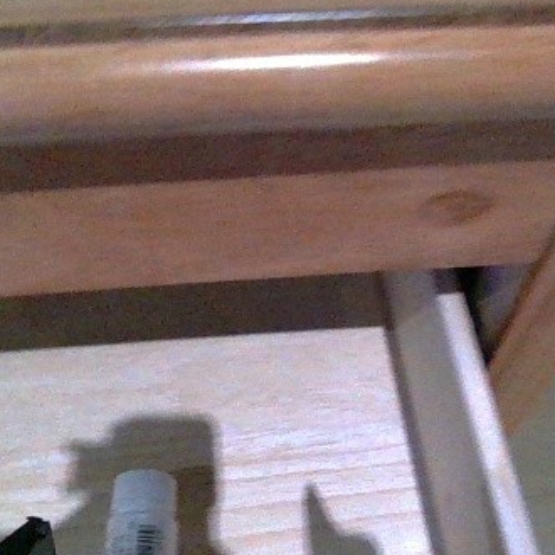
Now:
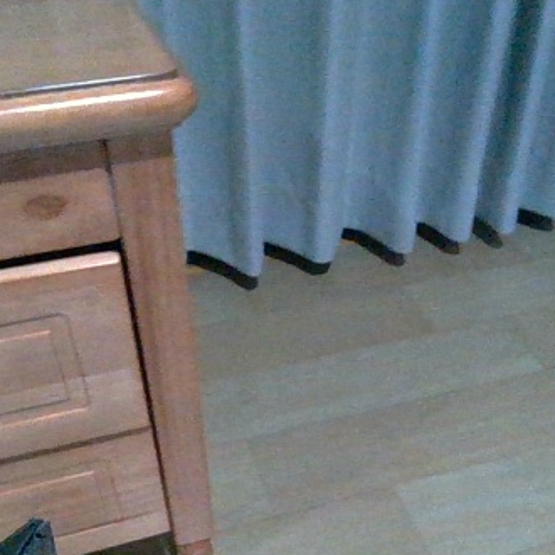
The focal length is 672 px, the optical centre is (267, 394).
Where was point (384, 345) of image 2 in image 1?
out of view
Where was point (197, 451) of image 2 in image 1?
hidden
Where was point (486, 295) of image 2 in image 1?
out of view
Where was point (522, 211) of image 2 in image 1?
out of view
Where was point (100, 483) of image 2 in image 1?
hidden
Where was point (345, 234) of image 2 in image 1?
out of view
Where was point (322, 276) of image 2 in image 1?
out of view
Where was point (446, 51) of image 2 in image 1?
out of view
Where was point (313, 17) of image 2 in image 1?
out of view
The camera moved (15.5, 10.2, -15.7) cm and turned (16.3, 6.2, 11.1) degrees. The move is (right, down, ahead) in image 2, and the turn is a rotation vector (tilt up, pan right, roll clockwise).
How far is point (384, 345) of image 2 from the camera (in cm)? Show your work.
In image 1: out of view, so can't triangulate
Depth ≈ 97.6 cm
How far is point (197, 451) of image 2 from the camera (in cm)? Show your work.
In image 1: hidden, so can't triangulate
Depth ≈ 54.9 cm
